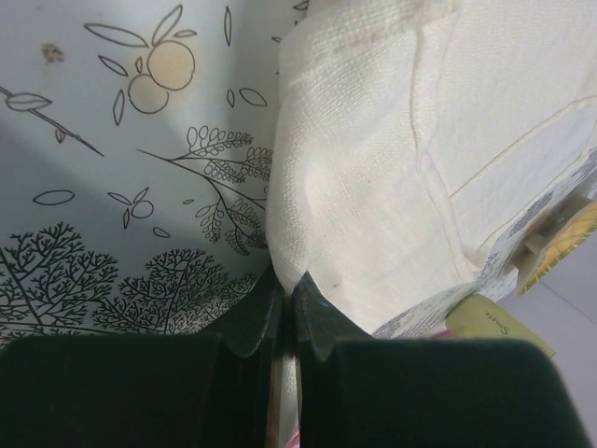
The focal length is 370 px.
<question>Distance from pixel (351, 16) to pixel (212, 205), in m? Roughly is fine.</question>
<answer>The actual distance between pixel (212, 205) and pixel (351, 16) is close to 0.06 m.</answer>
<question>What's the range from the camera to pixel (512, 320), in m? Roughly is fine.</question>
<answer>The estimated depth of pixel (512, 320) from the camera is 0.46 m.</answer>
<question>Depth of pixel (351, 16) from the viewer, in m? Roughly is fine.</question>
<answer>As far as I can tell, pixel (351, 16) is 0.09 m from the camera.</answer>
